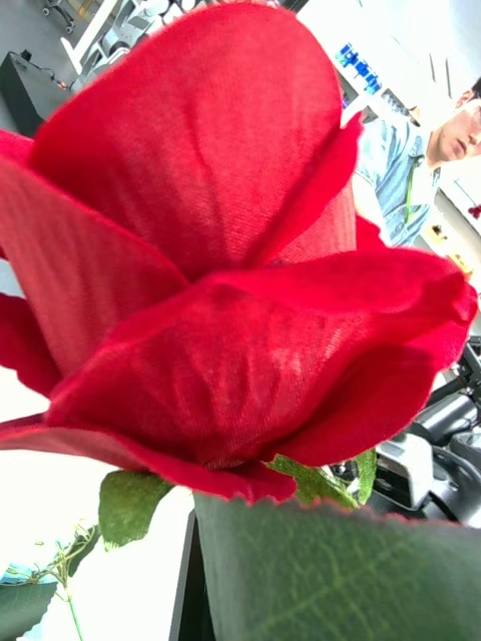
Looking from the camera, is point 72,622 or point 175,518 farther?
point 175,518

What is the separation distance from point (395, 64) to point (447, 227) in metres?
1.930

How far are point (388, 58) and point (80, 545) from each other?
5052 millimetres

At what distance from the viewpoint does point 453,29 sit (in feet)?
11.685

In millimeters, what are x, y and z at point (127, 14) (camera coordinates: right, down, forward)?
(-714, -1979, 2505)

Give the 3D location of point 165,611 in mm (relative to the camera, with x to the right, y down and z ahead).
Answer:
(-92, 370, 494)

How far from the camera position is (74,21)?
308.0 cm

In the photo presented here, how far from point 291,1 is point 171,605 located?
5.894 m

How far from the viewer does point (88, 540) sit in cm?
46.4

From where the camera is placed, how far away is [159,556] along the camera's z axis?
533mm

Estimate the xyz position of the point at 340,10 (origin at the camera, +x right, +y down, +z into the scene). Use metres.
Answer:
(1.146, -3.505, 4.379)

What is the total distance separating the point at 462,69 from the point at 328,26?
174.0 cm

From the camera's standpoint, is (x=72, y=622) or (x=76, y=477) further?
(x=76, y=477)

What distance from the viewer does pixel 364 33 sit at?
166.85 inches

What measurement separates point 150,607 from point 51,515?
17.1 cm

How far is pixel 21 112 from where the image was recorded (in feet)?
7.102

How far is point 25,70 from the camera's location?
7.497 feet

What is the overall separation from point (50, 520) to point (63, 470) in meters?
0.063

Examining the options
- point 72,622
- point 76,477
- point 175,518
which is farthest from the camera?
point 175,518

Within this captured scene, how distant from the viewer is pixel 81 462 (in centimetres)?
52.9

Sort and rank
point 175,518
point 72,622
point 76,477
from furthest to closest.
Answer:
point 175,518 → point 76,477 → point 72,622

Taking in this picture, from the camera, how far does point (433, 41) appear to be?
3735mm
